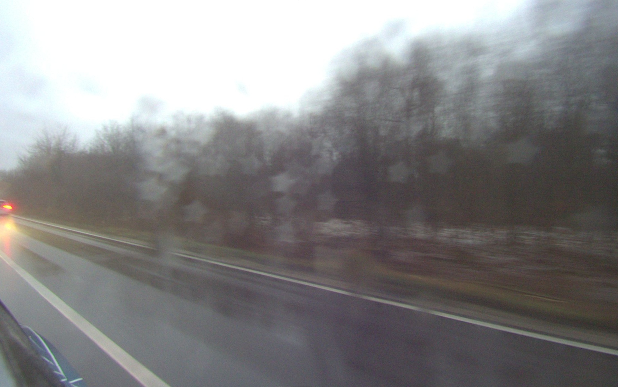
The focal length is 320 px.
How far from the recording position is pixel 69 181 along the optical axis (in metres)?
45.9

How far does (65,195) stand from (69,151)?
708 centimetres

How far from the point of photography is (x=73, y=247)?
10.1 m

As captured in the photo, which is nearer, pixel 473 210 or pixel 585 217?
pixel 585 217

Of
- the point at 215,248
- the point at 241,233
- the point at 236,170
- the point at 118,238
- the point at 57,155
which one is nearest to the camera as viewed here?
the point at 118,238

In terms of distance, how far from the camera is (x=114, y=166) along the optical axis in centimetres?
2928

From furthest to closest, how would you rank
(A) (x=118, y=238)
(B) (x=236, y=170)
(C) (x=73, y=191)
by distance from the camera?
(C) (x=73, y=191) > (B) (x=236, y=170) > (A) (x=118, y=238)

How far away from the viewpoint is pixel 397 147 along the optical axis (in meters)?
12.7

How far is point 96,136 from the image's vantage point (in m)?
43.2

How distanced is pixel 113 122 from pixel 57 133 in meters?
14.4

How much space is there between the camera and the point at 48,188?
172 feet

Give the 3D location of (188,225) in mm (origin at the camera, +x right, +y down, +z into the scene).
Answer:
(-7297, 2002, 20218)

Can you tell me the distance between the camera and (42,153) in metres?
49.1

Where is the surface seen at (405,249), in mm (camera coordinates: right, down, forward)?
(6215, 3391, 19755)

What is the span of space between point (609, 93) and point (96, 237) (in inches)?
722

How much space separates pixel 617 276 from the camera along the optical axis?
11.8 meters

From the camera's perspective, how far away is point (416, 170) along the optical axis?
40.9ft

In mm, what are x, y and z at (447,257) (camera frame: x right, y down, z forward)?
(7482, 3280, 16767)

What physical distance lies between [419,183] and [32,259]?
39.6 ft

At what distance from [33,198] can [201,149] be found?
165 ft

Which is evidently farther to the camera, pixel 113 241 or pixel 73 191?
pixel 73 191

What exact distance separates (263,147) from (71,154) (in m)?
42.2

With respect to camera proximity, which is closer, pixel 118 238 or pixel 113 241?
pixel 113 241
